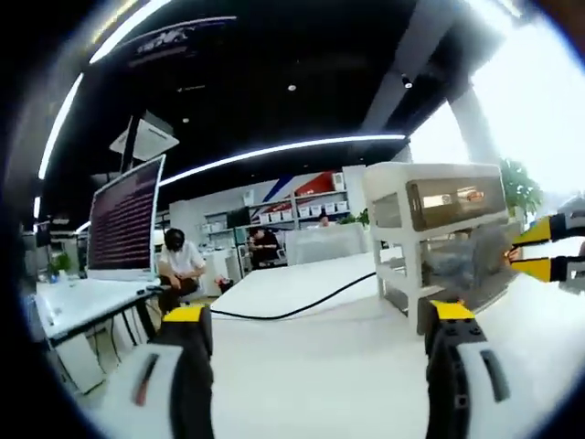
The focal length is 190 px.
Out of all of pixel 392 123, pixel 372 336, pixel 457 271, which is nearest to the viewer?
pixel 457 271

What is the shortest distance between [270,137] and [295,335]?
12.541 ft

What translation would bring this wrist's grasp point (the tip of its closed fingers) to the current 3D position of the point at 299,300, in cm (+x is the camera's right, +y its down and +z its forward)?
(-3.0, 13.4, 32.9)

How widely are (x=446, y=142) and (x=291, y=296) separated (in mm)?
3499

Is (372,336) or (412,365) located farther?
(372,336)

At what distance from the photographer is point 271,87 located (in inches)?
83.03

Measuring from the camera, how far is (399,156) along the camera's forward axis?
4.390 metres

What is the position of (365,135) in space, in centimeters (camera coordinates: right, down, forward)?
(107.9, -185.3, 353.6)

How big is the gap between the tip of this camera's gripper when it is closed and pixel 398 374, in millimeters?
149

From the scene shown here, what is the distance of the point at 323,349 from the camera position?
233 mm

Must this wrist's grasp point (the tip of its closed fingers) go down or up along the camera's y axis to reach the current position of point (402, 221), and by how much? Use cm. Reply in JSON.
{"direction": "up", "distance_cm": 5.6}

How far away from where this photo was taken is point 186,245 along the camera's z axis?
5.812 ft

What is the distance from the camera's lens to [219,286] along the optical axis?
105.16 inches

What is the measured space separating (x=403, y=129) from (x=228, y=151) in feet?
12.538

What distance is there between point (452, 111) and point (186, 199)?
6522 millimetres

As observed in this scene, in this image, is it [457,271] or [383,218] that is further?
[383,218]

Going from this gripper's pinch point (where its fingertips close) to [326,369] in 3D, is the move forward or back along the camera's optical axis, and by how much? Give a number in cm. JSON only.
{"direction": "forward", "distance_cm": 6.1}

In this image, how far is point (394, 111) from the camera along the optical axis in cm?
284.4

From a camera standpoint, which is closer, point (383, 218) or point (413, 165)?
point (413, 165)

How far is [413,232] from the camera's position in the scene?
203 millimetres

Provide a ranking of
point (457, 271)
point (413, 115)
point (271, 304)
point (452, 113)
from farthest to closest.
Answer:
point (413, 115)
point (452, 113)
point (271, 304)
point (457, 271)

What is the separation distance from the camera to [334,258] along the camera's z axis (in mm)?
1034

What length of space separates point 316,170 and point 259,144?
204.0cm

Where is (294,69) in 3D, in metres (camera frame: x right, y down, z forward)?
(-0.224, -1.976, 1.817)

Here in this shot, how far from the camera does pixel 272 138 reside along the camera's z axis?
3530 mm

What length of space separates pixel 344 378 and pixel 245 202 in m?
5.132

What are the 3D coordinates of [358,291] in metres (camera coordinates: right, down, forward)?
(0.115, 0.161, 0.450)
